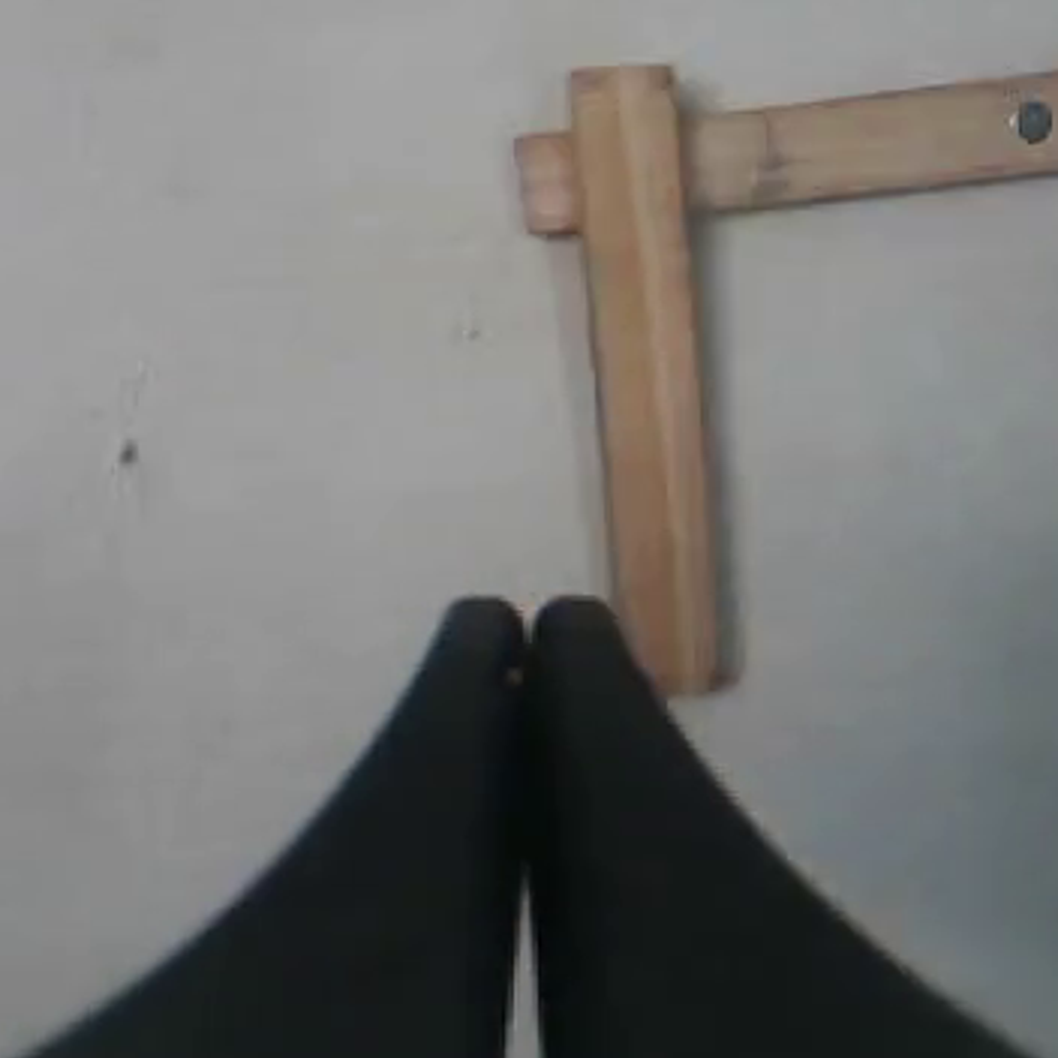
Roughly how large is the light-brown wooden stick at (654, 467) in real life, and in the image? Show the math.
Actual size ≈ 10.7 cm
Edges: (620, 70), (674, 693)
Apparent size = sqrt((674 - 620)^2 + (693 - 70)^2) = 625 px
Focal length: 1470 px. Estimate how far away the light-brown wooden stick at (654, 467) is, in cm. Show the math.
Distance = focal length * actual size / apparent size = 1470 * 10.7 / 625 = 25.2 cm
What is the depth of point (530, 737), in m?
0.10
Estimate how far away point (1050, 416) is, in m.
0.27
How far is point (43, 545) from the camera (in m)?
0.25
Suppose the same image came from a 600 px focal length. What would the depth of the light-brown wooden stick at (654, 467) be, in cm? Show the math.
Distance = focal length * actual size / apparent size = 600 * 10.7 / 625 = 10.3 cm
